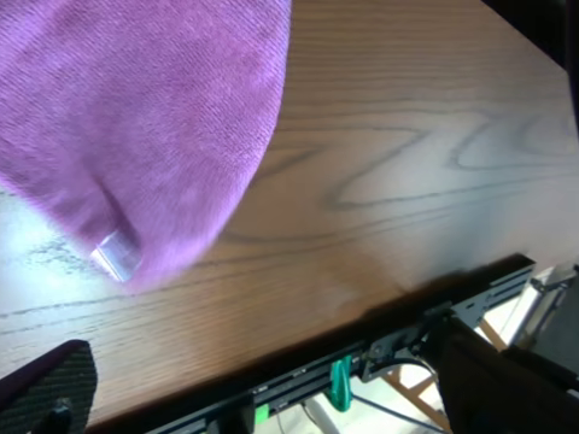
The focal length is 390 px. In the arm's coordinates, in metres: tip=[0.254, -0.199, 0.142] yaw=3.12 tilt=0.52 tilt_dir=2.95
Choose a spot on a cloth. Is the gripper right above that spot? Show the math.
Cloth: at (103, 100)
Going straight down, the gripper lands at: (119, 151)
Offset right in the picture ≈ -0.004 m
Offset up in the picture ≈ 0.027 m
Picture right, in the arm's axes = (cos(yaw), sin(yaw)) = (cos(3.12), sin(3.12)) = (-1.000, 0.022)
Picture up, in the arm's axes = (-sin(yaw), cos(yaw)) = (-0.022, -1.000)
Move = offset right × picture right + offset up × picture up = -0.004 × (-1.000, 0.022) + 0.027 × (-0.022, -1.000) = (0.003, -0.027) m
Target = tip + move = (0.254, -0.199) + (0.003, -0.027) = (0.257, -0.226) m
Distance to move = √(0.003² + (-0.027)²) = 0.027 m
Lined up (within 0.02 m)? 0.027 ≥ 0.02, so no
